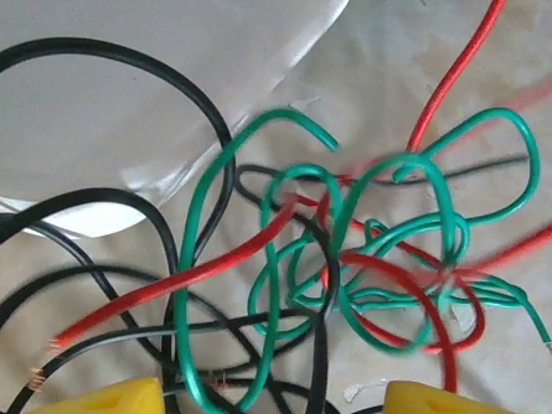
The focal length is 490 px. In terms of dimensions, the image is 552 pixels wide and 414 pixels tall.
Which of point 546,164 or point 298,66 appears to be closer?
point 298,66

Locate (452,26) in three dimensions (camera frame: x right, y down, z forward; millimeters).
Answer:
(98, -100, 276)

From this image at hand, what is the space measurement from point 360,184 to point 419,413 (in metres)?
0.142

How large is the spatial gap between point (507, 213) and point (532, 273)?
0.029 metres

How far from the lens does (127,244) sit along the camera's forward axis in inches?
6.75

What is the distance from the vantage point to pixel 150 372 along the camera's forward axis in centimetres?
15.7

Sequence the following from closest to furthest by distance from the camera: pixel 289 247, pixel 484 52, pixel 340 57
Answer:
pixel 289 247
pixel 340 57
pixel 484 52

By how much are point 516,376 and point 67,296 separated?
17.7 centimetres

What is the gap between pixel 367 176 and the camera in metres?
0.216

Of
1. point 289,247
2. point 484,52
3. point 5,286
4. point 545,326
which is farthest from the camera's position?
point 484,52

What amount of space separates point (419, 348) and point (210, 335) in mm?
81

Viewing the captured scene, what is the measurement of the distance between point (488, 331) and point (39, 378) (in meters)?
0.171

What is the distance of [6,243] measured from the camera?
15.9 centimetres

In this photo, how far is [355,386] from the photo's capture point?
0.176 m

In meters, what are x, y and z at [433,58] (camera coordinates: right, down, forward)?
(0.083, -0.078, 0.260)

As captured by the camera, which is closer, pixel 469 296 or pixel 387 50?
pixel 469 296

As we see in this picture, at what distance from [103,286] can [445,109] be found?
18.4 cm

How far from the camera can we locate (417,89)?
0.812 feet

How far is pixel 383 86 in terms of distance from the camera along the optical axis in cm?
24.1

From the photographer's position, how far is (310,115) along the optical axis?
0.220 metres

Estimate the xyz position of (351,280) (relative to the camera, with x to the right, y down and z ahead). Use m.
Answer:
(0.029, 0.028, 0.187)

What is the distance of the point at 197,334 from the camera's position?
166 millimetres
